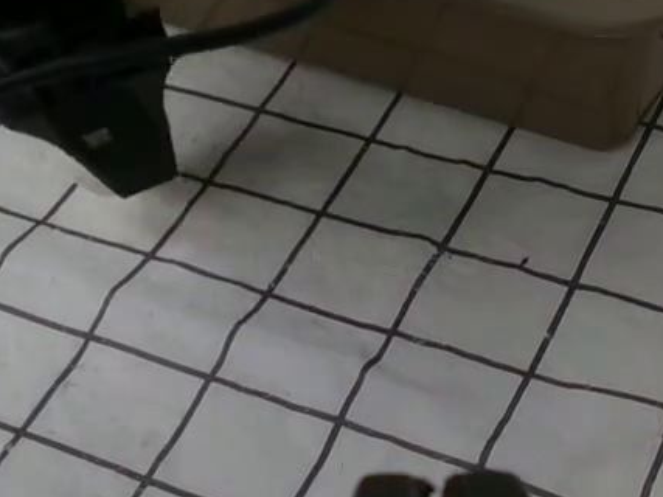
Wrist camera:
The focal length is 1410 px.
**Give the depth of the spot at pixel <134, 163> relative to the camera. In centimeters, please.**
Around 47.4 centimeters.

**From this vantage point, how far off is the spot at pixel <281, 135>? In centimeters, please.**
Around 54.6 centimeters.

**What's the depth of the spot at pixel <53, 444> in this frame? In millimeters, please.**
Around 464 millimeters.

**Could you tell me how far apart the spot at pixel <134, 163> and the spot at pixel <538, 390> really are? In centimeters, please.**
Around 15.4 centimeters.

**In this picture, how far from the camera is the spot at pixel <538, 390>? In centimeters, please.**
Around 44.7 centimeters.

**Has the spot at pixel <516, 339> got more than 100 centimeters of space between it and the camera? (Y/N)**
N.

